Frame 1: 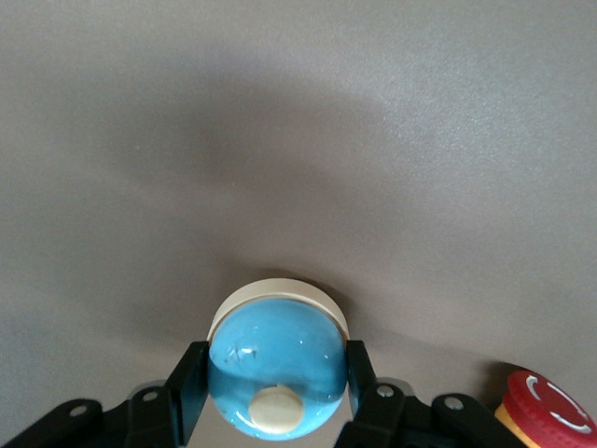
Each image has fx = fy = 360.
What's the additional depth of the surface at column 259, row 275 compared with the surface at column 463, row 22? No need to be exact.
34 mm
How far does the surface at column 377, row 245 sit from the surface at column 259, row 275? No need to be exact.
55 mm
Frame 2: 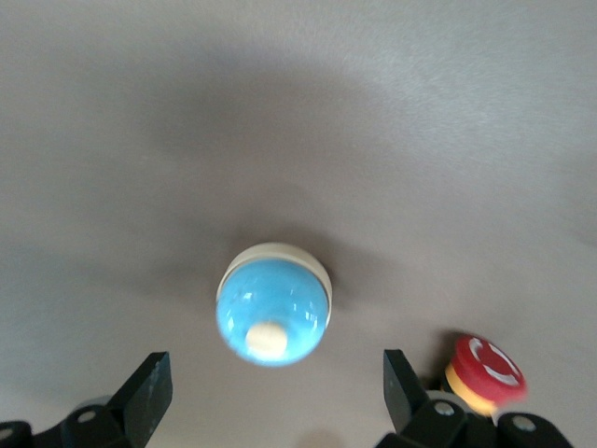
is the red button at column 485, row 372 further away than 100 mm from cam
yes
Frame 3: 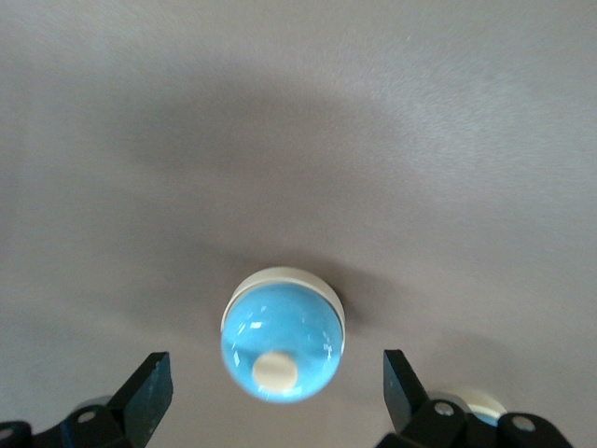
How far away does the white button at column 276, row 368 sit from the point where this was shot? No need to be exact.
150 mm
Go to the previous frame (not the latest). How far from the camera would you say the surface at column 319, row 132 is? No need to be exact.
174 mm
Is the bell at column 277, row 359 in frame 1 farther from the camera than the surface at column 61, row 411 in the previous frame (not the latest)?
no
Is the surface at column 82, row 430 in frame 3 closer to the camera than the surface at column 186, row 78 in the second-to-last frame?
yes
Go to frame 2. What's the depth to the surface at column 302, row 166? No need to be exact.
181 mm
